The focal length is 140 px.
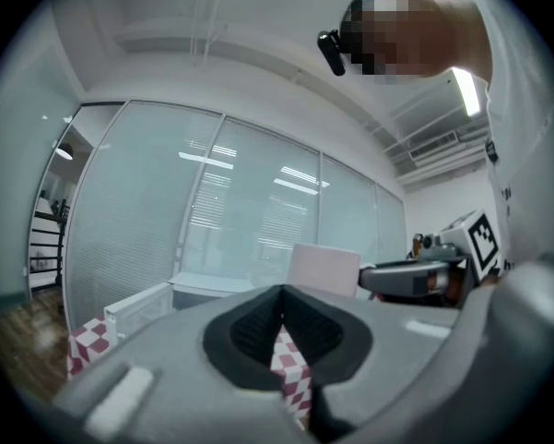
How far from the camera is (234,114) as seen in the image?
122.6 cm

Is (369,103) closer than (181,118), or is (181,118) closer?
(181,118)

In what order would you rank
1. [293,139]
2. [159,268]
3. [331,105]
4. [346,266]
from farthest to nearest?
1. [331,105]
2. [293,139]
3. [159,268]
4. [346,266]

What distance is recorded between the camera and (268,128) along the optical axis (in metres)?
1.348

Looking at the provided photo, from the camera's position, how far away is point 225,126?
1179mm

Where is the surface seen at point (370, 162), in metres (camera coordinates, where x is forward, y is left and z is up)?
(2.044, -1.616, 1.010)

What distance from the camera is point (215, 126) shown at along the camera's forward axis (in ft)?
3.720

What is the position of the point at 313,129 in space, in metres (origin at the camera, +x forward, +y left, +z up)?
(1.645, -0.507, 1.248)

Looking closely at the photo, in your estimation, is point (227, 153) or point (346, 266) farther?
point (227, 153)

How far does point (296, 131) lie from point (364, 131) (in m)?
1.821

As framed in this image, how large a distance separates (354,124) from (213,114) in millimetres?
2475

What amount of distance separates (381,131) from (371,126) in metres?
0.240

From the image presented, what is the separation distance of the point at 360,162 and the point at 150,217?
2.687m

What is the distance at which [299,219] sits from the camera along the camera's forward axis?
133.4cm

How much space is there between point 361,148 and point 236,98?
210.4 centimetres

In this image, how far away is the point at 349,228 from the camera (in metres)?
1.596

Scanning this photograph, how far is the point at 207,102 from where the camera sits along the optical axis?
1.144 metres

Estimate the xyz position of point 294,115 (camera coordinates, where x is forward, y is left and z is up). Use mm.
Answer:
(1563, -240, 1404)

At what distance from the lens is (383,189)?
208.9 cm

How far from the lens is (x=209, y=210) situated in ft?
3.349

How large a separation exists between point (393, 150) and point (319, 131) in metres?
2.136

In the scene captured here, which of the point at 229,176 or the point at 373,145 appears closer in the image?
the point at 229,176

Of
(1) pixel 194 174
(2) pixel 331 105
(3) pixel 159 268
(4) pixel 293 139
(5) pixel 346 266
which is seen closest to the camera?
(5) pixel 346 266
